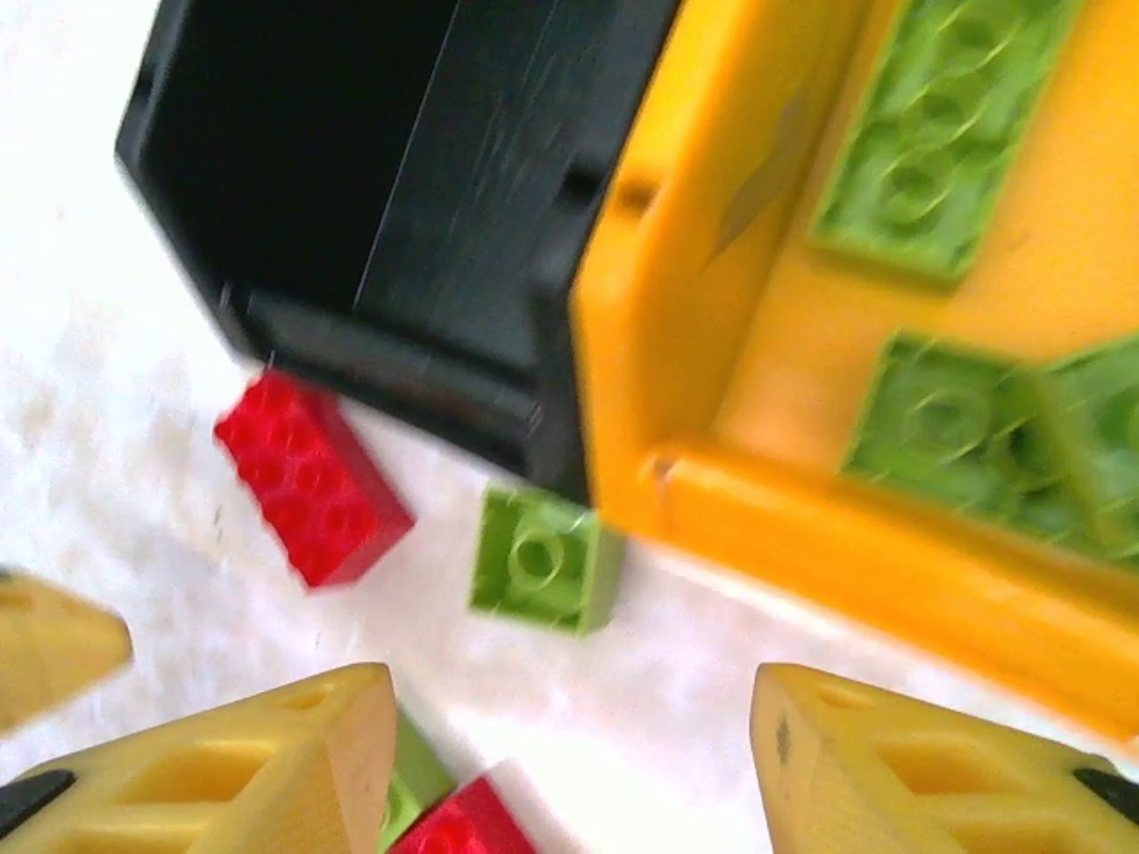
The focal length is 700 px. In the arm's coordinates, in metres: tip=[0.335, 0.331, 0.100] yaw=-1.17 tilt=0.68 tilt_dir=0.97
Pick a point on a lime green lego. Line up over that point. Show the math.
Lime green lego: pixel (928, 159)
Going straight down, the gripper lands at: (714, 612)
Error right in the picture: about 0.052 m
Error up in the picture: about 0.097 m
Picture right, in the arm's axes = (cos(yaw), sin(yaw)) = (cos(-1.17), sin(-1.17)) = (0.390, -0.921)
Picture up, in the arm's axes = (-sin(yaw), cos(yaw)) = (0.921, 0.390)
Move = error right * picture right + error up * picture up = 0.052 * (0.390, -0.921) + 0.097 * (0.921, 0.390) = (0.110, -0.010) m
New position = tip + move = (0.335, 0.331) + (0.110, -0.010) = (0.445, 0.321) m
Length of the move = sqrt(0.110^2 + (-0.010)^2) = 0.110 m
Lined up before moving (within 0.02 m)? 0.110 >= 0.02, so no
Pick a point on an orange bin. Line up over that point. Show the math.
Orange bin: pixel (730, 337)
Going straight down, the gripper lands at: (714, 612)
Error right in the picture: about 0.009 m
Error up in the picture: about 0.066 m
Picture right, in the arm's axes = (cos(yaw), sin(yaw)) = (cos(-1.17), sin(-1.17)) = (0.390, -0.921)
Picture up, in the arm's axes = (-sin(yaw), cos(yaw)) = (0.921, 0.390)
Move = error right * picture right + error up * picture up = 0.009 * (0.390, -0.921) + 0.066 * (0.921, 0.390) = (0.064, 0.017) m
New position = tip + move = (0.335, 0.331) + (0.064, 0.017) = (0.399, 0.348) m
Length of the move = sqrt(0.064^2 + 0.017^2) = 0.066 m
Lined up before moving (within 0.02 m)? 0.066 >= 0.02, so no
